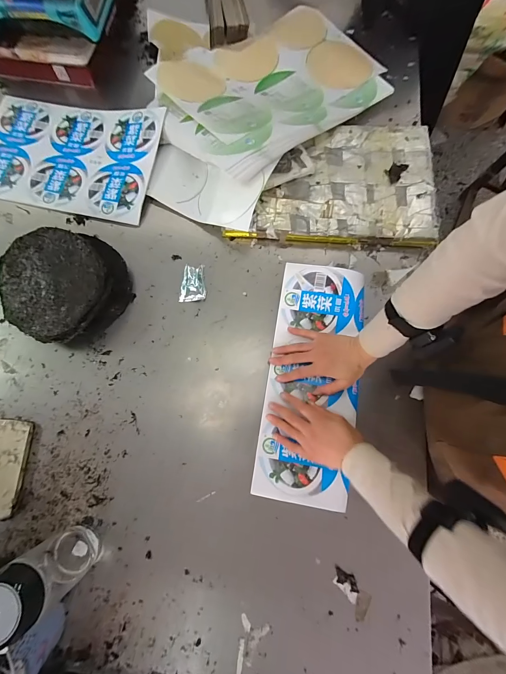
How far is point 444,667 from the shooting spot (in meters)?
0.596

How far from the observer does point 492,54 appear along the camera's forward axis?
134.5 centimetres

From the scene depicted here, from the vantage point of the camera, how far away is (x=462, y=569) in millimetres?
288

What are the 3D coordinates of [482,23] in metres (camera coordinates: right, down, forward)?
(0.854, -1.172, 1.196)

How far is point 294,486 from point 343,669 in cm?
27.7

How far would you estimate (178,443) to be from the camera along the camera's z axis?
519mm

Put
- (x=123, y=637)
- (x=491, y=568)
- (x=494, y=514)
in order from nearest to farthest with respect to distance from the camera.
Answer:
(x=491, y=568) → (x=494, y=514) → (x=123, y=637)

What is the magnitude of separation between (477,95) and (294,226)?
1.616 metres

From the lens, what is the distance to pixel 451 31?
31.58 inches

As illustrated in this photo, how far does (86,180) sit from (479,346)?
807 mm

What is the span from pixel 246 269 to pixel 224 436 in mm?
339

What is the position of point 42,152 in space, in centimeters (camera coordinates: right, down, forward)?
(-49.1, -42.7, 67.1)

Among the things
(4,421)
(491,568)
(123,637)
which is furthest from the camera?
(4,421)

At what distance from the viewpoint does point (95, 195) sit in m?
0.639

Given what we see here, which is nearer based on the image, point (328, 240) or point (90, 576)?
point (90, 576)

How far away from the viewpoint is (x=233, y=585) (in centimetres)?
46.2

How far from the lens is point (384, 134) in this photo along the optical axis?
69.5cm

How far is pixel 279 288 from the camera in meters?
0.613

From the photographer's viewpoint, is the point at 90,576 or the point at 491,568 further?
the point at 90,576

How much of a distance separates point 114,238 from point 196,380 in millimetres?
354

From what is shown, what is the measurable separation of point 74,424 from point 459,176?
2.064 m

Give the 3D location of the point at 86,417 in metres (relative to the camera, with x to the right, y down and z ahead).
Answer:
(-0.310, 0.151, 0.520)

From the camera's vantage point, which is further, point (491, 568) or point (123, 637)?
point (123, 637)
